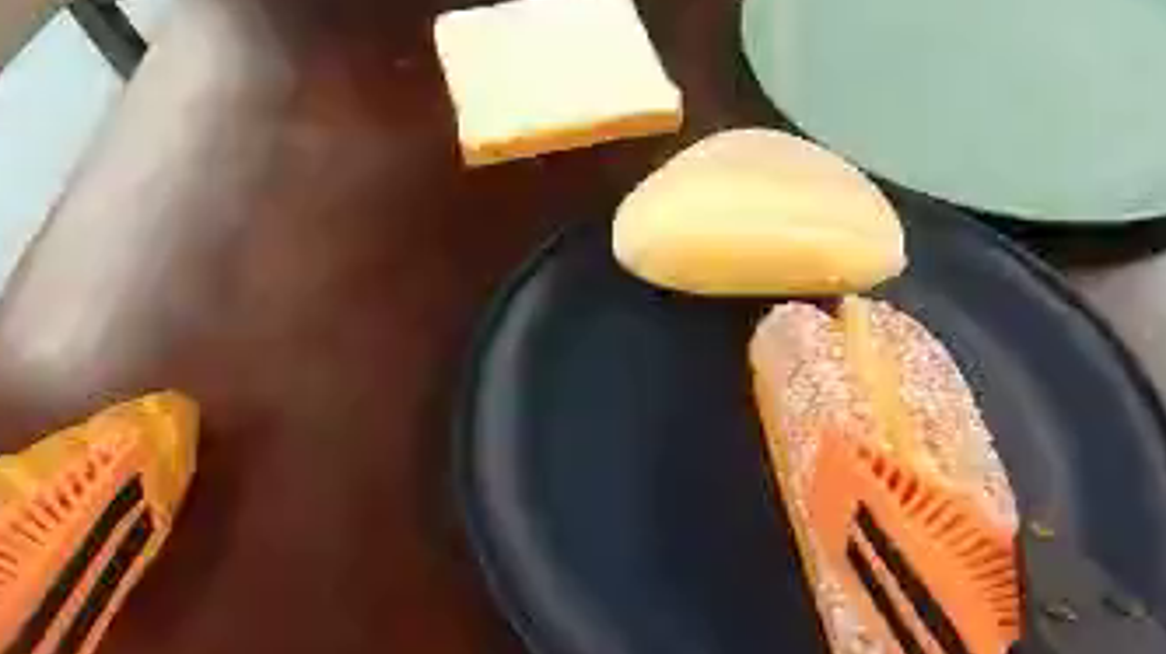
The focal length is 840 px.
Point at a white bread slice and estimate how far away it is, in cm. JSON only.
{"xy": [558, 68], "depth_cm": 44.1}
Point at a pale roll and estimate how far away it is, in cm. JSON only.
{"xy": [754, 215], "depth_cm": 32.3}
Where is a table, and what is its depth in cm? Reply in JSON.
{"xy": [274, 288], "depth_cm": 39.1}
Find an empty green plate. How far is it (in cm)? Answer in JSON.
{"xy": [1017, 54], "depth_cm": 42.4}
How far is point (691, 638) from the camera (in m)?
0.276
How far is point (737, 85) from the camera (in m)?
0.446
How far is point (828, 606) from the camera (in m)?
0.259
